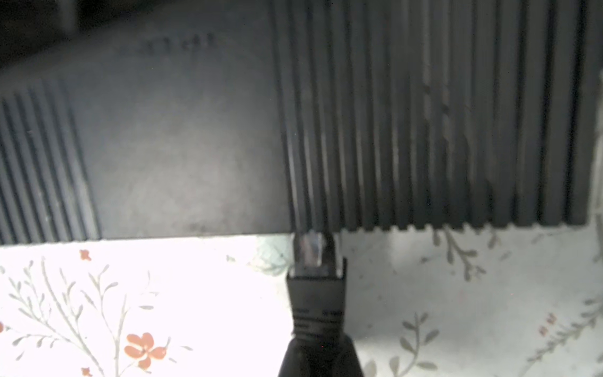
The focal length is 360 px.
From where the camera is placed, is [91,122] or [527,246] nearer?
[91,122]

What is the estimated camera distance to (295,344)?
8.7 centimetres

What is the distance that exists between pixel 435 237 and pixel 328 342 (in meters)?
0.035

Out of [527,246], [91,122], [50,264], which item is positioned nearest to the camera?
[91,122]

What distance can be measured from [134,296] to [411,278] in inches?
3.12

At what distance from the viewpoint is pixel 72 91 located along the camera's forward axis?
0.066 metres

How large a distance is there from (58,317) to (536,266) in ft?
0.451

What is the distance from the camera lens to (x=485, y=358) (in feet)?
0.328

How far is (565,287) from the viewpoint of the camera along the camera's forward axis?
9.0 centimetres

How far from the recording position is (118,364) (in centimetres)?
12.0

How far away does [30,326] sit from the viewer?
0.120 metres

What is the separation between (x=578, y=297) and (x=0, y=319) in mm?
168

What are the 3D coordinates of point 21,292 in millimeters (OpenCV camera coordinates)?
(-84, 29, 117)

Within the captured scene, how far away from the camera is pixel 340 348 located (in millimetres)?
88

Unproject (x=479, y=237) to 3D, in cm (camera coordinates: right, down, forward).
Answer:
(4.5, 1.1, 8.9)

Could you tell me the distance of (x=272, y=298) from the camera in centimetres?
10.4

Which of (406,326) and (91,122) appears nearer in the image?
(91,122)

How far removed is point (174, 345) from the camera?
0.375ft

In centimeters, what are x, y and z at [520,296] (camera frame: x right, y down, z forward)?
(5.7, 2.6, 9.3)

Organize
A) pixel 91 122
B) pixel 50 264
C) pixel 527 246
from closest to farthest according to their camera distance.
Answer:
pixel 91 122
pixel 527 246
pixel 50 264

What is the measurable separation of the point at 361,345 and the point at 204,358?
0.155ft

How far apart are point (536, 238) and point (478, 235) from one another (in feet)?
0.046

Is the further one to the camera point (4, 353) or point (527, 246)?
point (4, 353)
